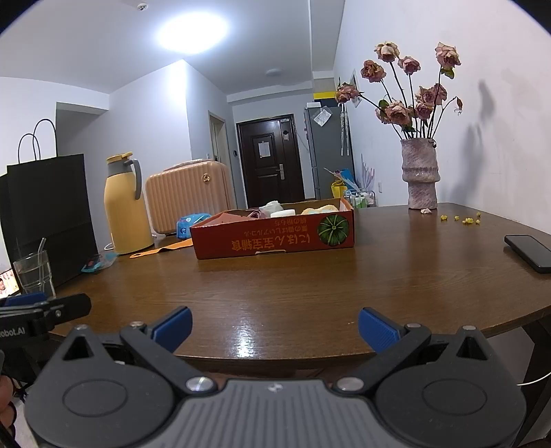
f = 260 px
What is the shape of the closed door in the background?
An upright rectangle.
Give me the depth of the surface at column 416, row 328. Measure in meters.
0.08
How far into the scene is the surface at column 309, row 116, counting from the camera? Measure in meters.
3.05
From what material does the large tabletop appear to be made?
The tabletop appears to be made of dark, polished wood.
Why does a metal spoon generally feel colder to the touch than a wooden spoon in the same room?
Metal conducts heat away from the skin more quickly than wood does.
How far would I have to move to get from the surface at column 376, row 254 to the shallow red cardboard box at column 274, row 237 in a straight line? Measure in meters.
0.19
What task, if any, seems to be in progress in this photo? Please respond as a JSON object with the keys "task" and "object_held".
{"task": "no manipulation evident; the open gripper is facing a table with assorted items on it", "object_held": null}
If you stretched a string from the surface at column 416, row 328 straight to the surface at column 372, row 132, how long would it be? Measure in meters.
2.31
